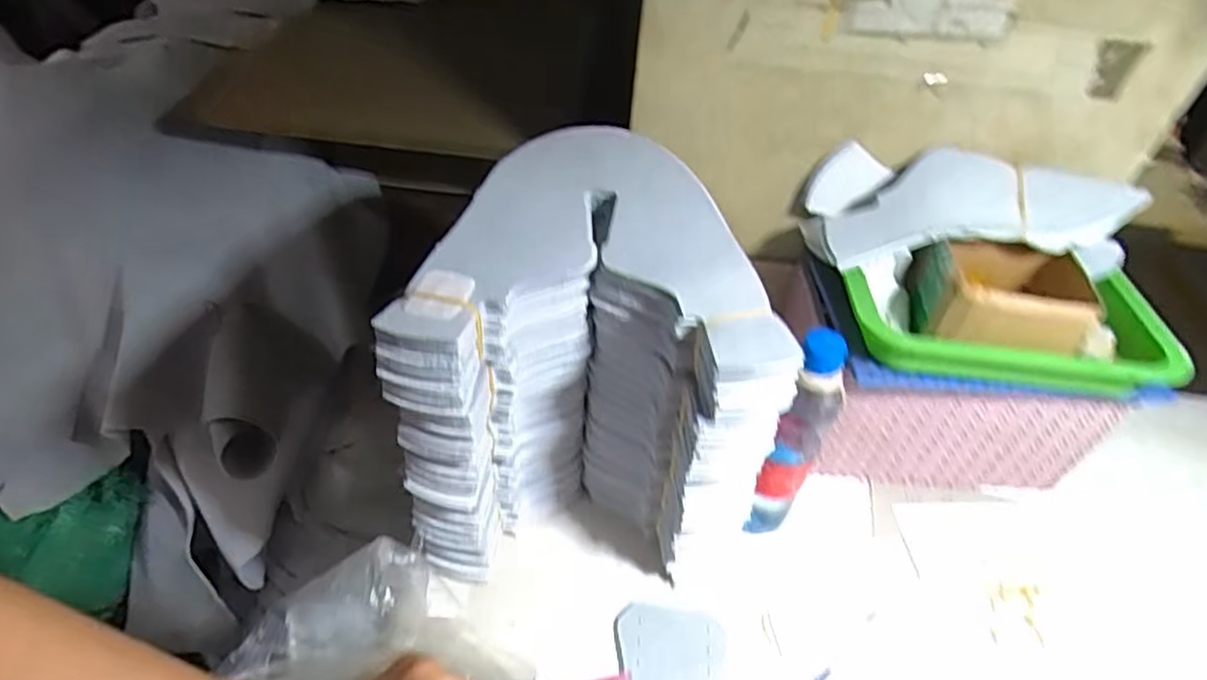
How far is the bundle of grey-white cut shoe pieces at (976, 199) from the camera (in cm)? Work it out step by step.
Edge pixels: (799, 224), (1152, 199)
True size: about 29.8 cm
Apparent size = sqrt((1152 - 799)^2 + (224 - 199)^2) = 354 px
Focal length: about 680 px
Depth = focal length * true size / apparent size = 680 * 29.8 / 354 = 57.2 cm
